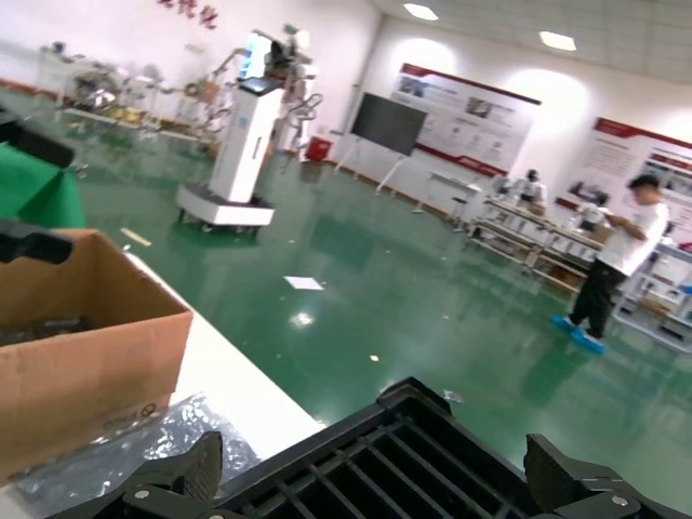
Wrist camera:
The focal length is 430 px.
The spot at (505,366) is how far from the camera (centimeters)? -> 293.2
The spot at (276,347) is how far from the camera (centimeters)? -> 215.7
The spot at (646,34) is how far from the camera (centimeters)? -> 517.2
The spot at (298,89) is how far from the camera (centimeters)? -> 314.6
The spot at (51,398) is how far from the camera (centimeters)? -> 39.7
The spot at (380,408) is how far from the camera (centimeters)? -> 48.2
